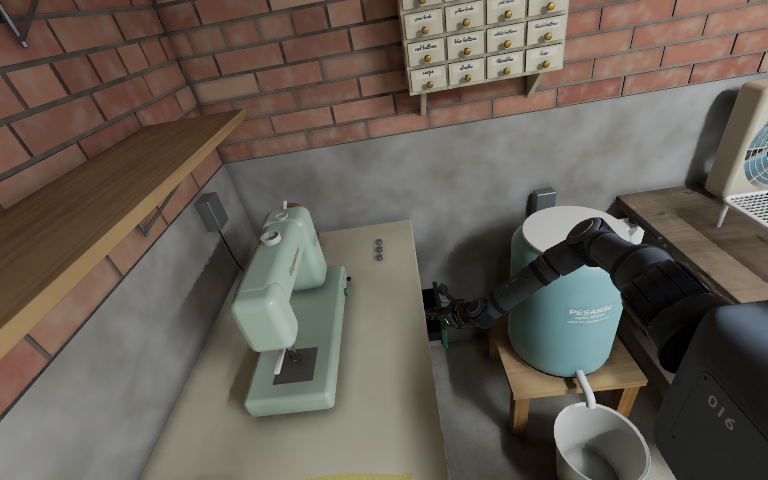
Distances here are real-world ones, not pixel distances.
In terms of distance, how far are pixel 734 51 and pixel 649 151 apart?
0.341 m

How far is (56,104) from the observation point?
0.688m

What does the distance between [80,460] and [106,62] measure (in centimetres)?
80.4

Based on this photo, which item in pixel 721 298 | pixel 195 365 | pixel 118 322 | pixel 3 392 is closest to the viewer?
pixel 721 298

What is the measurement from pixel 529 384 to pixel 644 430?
52.1cm

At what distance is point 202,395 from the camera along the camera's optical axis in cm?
87.6

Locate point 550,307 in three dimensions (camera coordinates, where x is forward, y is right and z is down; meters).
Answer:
(1.099, 0.500, 0.203)

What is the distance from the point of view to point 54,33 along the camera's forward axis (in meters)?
0.702

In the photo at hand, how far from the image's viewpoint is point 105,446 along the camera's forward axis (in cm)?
67.7

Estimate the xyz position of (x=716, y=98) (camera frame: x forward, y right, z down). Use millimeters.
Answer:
(1188, 1081, -460)

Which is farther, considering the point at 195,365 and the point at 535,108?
the point at 535,108

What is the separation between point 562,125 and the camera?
1.230m

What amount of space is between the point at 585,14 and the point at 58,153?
132.9cm

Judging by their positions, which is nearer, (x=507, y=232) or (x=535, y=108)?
(x=535, y=108)

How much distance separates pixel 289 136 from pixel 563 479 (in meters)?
1.471

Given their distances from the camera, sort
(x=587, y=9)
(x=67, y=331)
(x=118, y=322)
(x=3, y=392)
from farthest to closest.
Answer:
(x=587, y=9) > (x=118, y=322) > (x=67, y=331) > (x=3, y=392)

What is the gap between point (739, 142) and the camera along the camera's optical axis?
1140 millimetres

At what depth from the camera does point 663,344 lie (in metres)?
0.473

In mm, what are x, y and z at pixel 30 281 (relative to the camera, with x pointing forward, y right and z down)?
(370, -357, 42)

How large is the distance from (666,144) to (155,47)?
64.74 inches

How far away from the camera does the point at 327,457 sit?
2.329 ft

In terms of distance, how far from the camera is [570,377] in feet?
4.131

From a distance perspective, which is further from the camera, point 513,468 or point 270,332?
point 513,468
